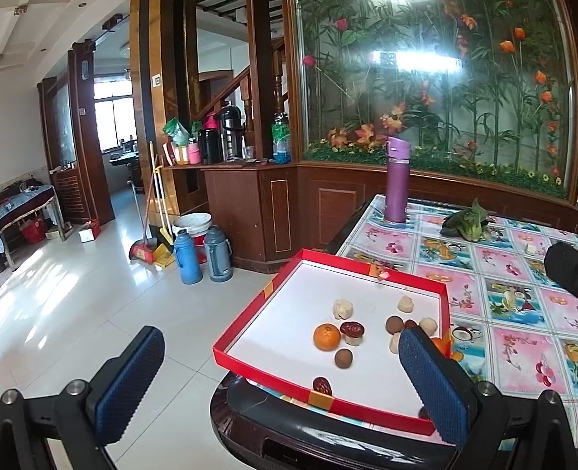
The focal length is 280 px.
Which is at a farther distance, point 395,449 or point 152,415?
point 152,415

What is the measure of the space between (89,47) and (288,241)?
3483 mm

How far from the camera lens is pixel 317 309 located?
1.263 ft

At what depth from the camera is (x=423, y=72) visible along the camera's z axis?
3.948ft

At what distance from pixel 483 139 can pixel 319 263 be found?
4.595ft

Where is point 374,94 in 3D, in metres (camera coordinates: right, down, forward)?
(0.478, -0.783, 1.361)

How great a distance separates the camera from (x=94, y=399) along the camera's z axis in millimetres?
55

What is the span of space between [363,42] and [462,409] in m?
1.691

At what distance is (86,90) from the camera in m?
2.415

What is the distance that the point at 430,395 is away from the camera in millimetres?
75

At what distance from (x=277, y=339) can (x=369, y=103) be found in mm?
1446

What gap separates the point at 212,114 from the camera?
6.136 ft

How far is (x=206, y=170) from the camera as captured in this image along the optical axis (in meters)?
1.723

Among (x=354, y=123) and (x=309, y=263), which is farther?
(x=354, y=123)

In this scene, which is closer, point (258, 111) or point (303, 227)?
point (258, 111)

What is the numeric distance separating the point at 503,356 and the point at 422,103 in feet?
4.641

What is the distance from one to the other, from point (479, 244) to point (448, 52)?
1219 mm

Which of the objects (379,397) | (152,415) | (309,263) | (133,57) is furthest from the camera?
(133,57)

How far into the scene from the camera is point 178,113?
75.18 inches

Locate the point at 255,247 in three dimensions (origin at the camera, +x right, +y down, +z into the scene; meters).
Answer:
(-0.220, 0.081, 1.824)

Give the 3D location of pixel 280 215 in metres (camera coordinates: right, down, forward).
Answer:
(-0.054, -0.121, 1.749)

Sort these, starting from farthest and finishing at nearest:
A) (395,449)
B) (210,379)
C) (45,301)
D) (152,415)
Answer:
(45,301)
(210,379)
(152,415)
(395,449)

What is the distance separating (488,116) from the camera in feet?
3.771
